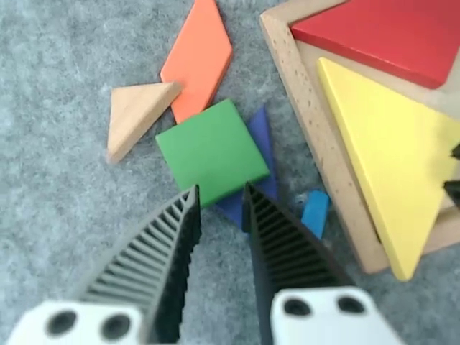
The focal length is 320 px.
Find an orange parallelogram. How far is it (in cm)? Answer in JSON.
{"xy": [198, 57], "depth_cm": 15.9}
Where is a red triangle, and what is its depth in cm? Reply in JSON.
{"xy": [388, 31], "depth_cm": 15.5}
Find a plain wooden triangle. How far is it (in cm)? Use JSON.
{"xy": [136, 114], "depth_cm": 15.3}
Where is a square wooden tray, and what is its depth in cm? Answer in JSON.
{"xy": [316, 150], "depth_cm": 14.7}
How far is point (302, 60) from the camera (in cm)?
15.9
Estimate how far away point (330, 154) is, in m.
0.146
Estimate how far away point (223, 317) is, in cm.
14.1
